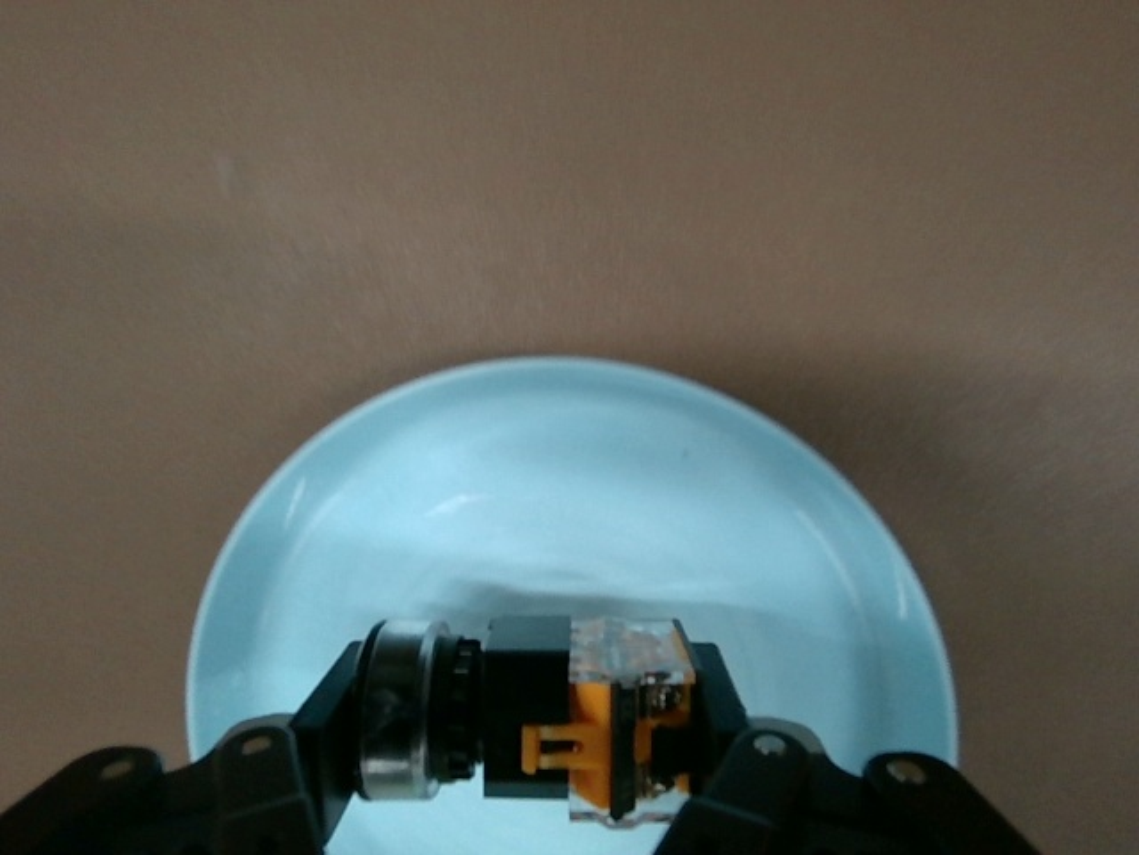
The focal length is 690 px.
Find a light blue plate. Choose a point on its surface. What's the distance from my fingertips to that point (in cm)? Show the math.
Where the fingertips would meet: pixel (531, 696), depth ≈ 16.4 cm
Light blue plate: pixel (484, 490), depth ≈ 17.1 cm
Forward = object depth - fingertip depth = 17.1 - 16.4 = 0.7 cm
Right of the fingertips ≈ -1.2 cm
Down from the fingertips ≈ -4.9 cm
Distance = √(forward² + right² + down²) = √(0.7² + (-1.2)² + (-4.9)²) = 5.1 cm
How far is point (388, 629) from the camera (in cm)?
14.3
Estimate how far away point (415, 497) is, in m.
0.172
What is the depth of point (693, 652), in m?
0.142
